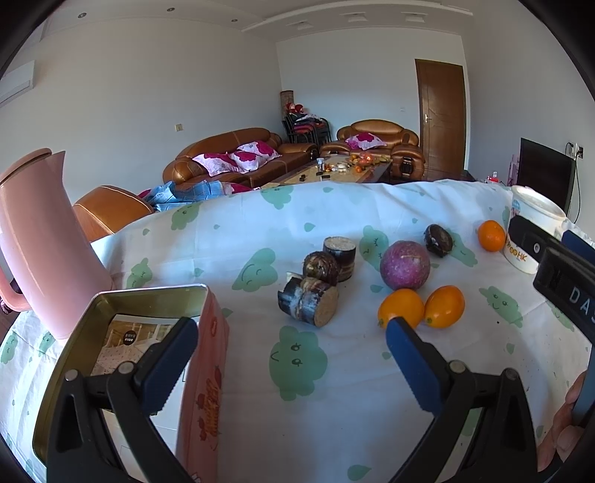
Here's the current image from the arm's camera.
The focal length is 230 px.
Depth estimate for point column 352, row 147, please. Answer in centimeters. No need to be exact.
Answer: 296 cm
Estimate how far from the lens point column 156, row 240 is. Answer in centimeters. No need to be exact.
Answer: 28 cm
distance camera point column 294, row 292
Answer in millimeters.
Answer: 180 mm
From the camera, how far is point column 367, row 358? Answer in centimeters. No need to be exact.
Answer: 15 cm
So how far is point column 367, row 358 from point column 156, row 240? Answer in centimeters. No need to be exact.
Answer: 29 cm
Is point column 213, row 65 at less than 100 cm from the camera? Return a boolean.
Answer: False
